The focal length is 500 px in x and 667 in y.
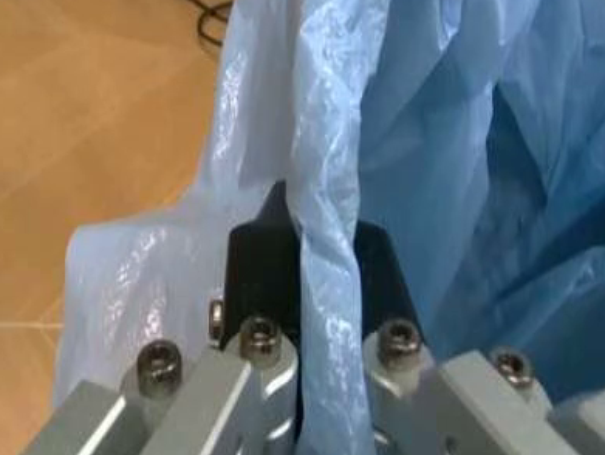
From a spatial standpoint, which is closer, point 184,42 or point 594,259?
point 594,259

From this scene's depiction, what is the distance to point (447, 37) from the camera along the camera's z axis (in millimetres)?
137

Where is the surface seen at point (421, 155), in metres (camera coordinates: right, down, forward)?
(0.039, -0.018, 0.168)

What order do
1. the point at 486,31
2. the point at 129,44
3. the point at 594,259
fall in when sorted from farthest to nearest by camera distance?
the point at 129,44 > the point at 594,259 > the point at 486,31

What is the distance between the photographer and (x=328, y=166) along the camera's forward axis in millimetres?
100

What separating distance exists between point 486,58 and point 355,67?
0.200 ft

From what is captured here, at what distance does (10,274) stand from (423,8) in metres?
0.585

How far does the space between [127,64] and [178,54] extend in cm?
8.7

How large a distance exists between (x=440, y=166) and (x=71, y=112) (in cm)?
66.5

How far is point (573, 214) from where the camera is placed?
0.205 meters

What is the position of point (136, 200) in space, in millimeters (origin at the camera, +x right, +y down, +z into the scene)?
(-226, -28, 670)

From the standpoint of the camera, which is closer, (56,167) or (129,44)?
(56,167)

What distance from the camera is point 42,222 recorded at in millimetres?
612

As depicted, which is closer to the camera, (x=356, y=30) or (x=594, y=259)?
(x=356, y=30)

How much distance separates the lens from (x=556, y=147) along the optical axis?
0.198 metres

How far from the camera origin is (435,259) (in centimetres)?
19.2

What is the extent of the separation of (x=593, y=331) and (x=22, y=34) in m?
0.814

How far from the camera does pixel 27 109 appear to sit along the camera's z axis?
683 millimetres

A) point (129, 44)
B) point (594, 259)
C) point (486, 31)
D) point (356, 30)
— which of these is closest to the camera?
point (356, 30)

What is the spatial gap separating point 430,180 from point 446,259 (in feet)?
0.101

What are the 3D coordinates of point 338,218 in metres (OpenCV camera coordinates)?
(0.007, -0.001, 0.100)

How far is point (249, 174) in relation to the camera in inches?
6.16

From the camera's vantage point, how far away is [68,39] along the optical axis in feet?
2.521
